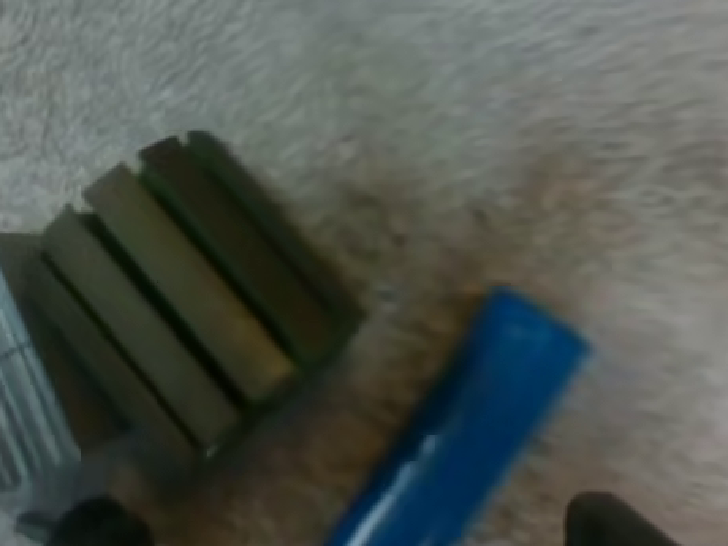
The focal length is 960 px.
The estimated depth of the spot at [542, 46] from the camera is 16.7 cm.
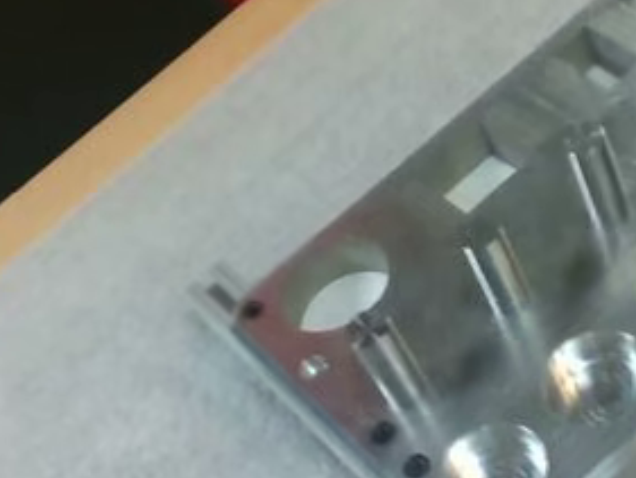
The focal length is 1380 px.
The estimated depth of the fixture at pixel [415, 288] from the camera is 55.4 cm.
